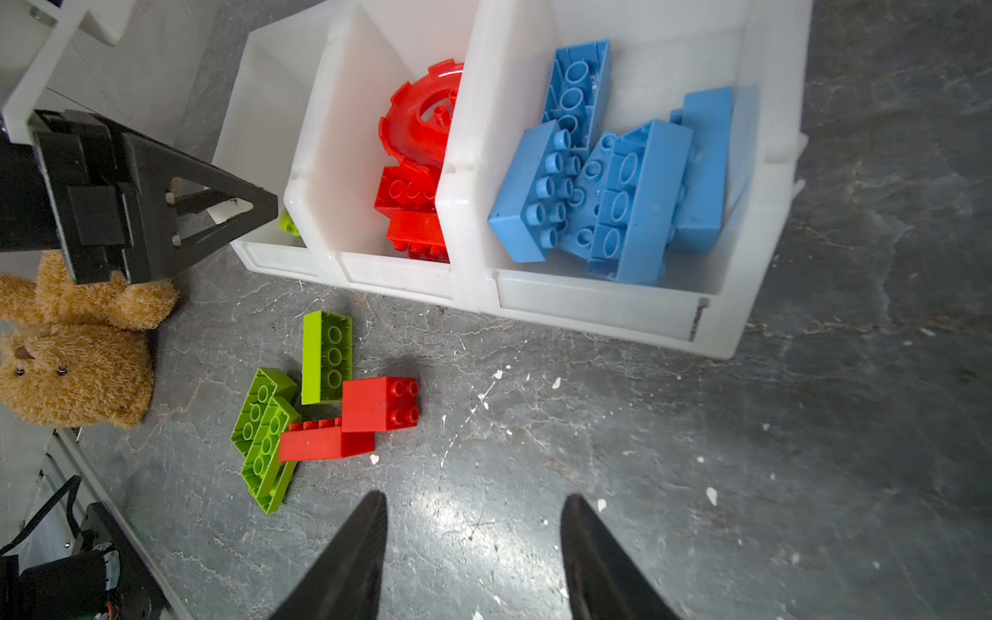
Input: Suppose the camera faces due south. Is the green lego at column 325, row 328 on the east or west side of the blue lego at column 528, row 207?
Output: east
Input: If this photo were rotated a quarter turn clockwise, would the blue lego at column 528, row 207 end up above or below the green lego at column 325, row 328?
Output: below
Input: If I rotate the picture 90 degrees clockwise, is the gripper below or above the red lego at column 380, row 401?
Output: below
